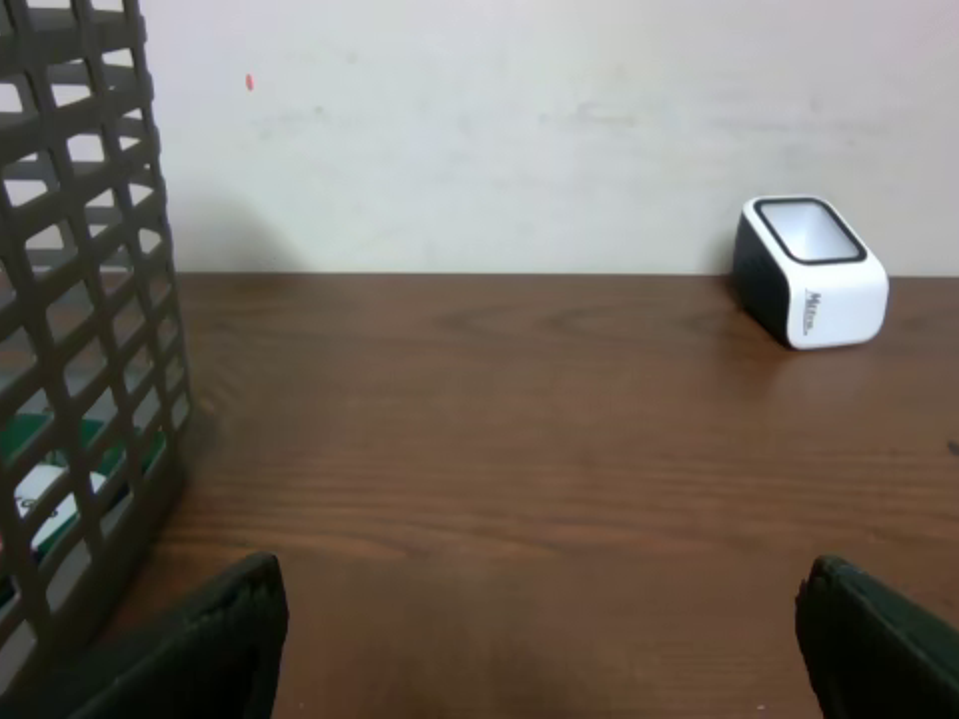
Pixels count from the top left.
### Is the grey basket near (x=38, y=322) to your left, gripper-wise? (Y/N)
Y.

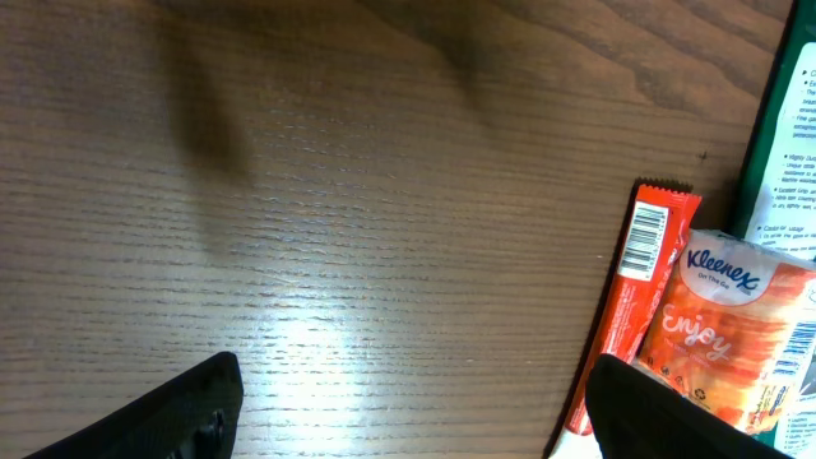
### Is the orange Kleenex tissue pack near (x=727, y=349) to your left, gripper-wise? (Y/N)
N.

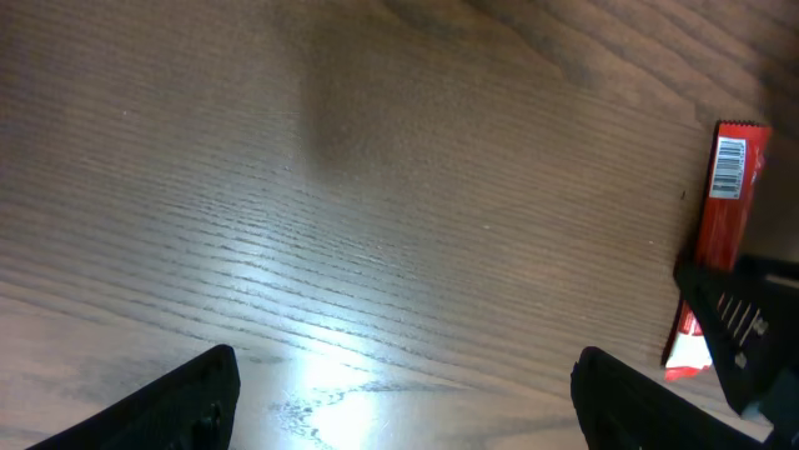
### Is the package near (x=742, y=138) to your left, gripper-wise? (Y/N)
N.

